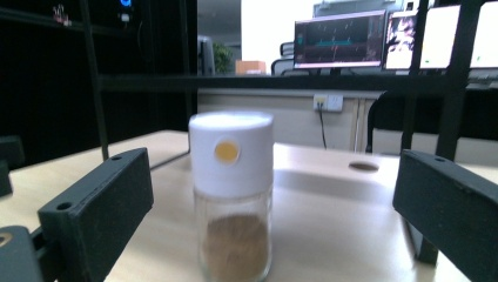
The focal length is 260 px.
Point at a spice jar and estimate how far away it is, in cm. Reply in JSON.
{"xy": [230, 134], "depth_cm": 15.7}
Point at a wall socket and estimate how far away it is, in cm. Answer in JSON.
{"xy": [330, 101], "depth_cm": 164.8}
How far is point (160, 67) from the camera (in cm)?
167.1
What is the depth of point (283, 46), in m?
2.655
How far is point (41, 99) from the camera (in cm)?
118.1
